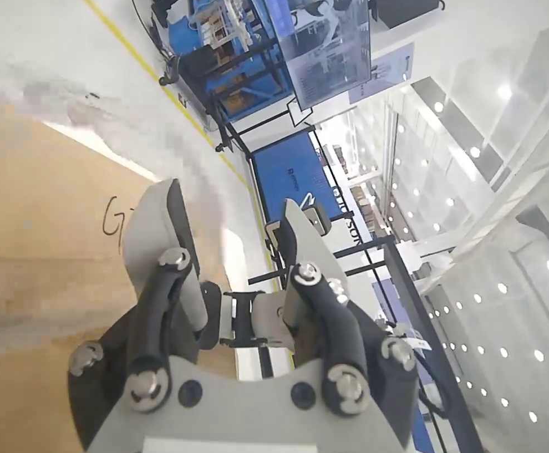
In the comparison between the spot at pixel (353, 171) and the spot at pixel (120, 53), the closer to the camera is the spot at pixel (120, 53).
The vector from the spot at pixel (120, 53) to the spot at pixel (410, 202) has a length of 7.15 m.
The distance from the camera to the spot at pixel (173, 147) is 1.93 m.
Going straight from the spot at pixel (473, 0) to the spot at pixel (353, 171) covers 4.35 m.
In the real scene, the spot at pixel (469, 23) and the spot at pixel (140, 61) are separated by 3.50 m, point to point.
